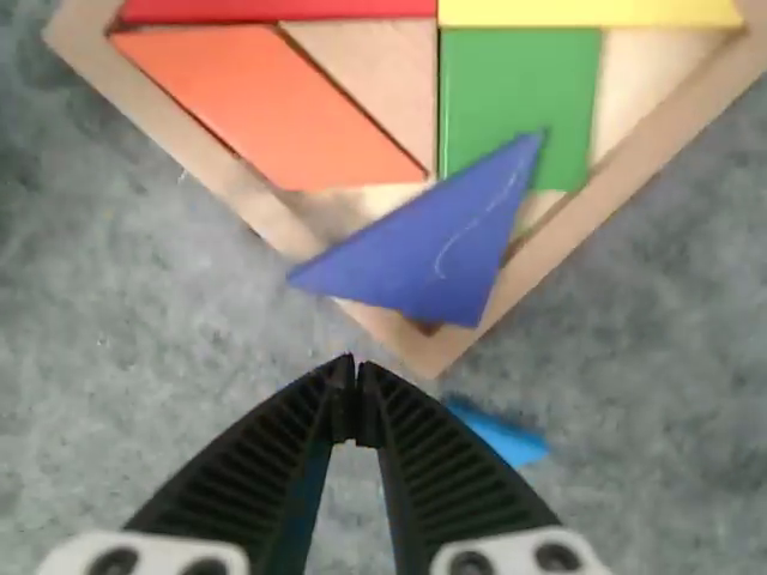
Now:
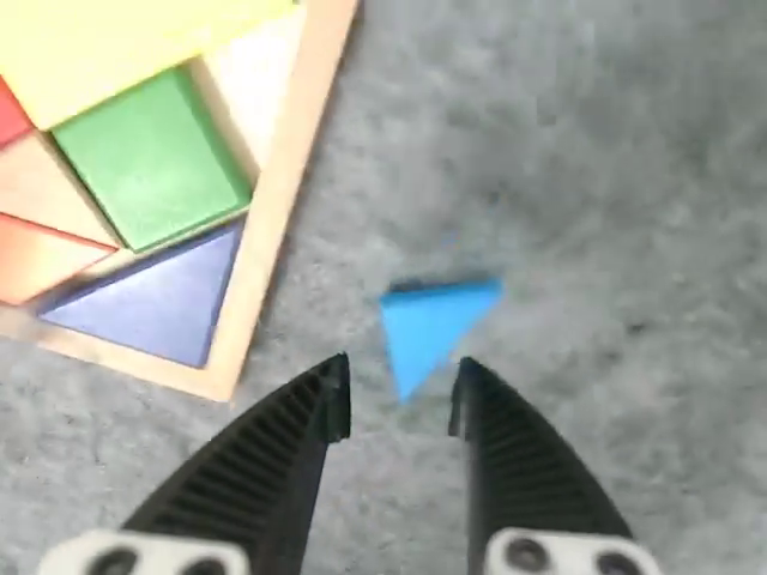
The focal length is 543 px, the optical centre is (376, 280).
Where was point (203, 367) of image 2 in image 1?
[429, 334]
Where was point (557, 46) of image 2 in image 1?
out of view
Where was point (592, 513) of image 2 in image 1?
on the gripper
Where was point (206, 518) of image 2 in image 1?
on the gripper
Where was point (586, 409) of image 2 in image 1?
[740, 512]
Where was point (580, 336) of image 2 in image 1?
out of view
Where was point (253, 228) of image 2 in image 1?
[570, 211]
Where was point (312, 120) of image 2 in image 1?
[689, 132]
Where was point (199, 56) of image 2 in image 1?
[615, 27]
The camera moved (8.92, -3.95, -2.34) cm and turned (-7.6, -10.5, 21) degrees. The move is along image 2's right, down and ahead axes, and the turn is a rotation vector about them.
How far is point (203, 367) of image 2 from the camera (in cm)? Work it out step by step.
In image 1: (429, 334)
Lens distortion: small
With the camera's turn undone = (429, 334) rotated by (7.6, 10.5, -21) degrees = (533, 222)
Shift in x = 533 - 203 = 330 px
Pixels from centre = 533 - 376 = 157 px
Depth = (focal length * move right - pixels from centre * move ahead) / shift = (543 * 8.92 - 157 * (-2.34)) / 330 = (4843.56 - (-367.38)) / 330 = 5210.94 / 330 = 15.8 cm
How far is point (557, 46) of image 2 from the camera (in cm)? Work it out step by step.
In image 1: out of view, so can't triangulate
Depth: about 12.9 cm
